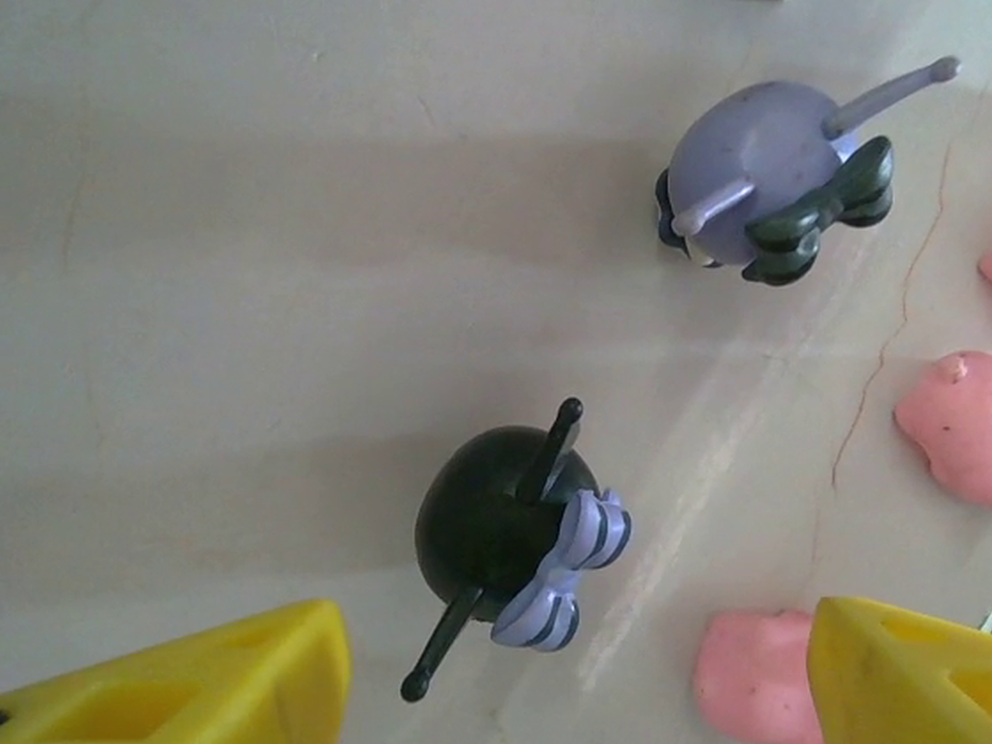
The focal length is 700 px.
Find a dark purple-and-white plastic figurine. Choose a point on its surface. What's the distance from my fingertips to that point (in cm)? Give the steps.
Where the fingertips would meet: at (579, 635), depth ≈ 9.4 cm
Dark purple-and-white plastic figurine: at (518, 518), depth ≈ 12.0 cm
Forward = object depth - fingertip depth = 12.0 - 9.4 = 2.6 cm
Right of the fingertips ≈ -1.0 cm
Down from the fingertips ≈ -1.0 cm
Distance = √(forward² + right² + down²) = √(2.6² + (-1.0)² + (-1.0)²) = 3.0 cm
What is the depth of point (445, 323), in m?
0.17
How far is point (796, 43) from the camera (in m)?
0.17
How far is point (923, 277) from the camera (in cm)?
18.5
